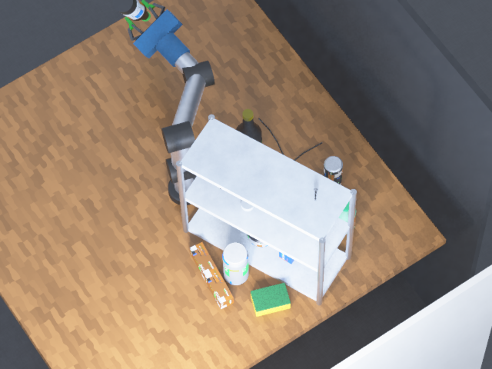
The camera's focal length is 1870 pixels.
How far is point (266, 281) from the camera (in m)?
5.30
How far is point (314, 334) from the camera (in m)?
6.23
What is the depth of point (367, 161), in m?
5.46
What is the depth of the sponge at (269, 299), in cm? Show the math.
Physical span ≈ 9.9 cm
Opposite edges: (253, 303), (287, 295)
Apparent span = √((287 - 253)² + (303 - 295)²) = 35 px
Depth = focal length × physical span / apparent span = 1870 × 9.9 / 35 = 528.9 cm
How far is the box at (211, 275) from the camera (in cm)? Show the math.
Physical span ≈ 20.0 cm
Opposite edges: (195, 245), (228, 304)
Apparent span = √((228 - 195)² + (304 - 245)²) = 68 px
Depth = focal length × physical span / apparent span = 1870 × 20.0 / 68 = 550.0 cm
